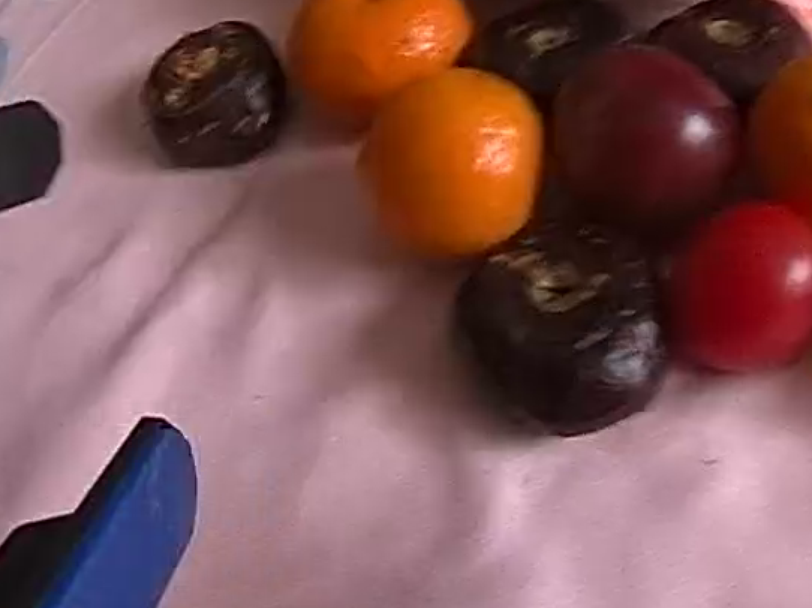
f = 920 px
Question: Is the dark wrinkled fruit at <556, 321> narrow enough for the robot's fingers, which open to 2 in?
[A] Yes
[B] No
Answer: A

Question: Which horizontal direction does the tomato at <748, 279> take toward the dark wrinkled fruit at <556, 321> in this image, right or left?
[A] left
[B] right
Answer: A

